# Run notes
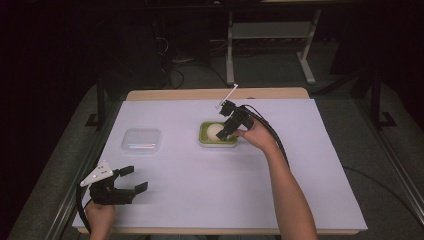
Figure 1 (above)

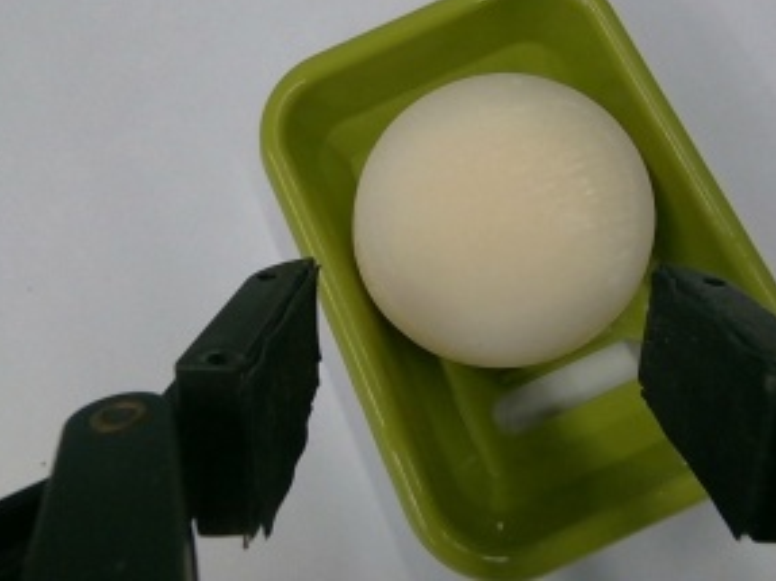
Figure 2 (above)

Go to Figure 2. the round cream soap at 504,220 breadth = 6.6 centimeters.
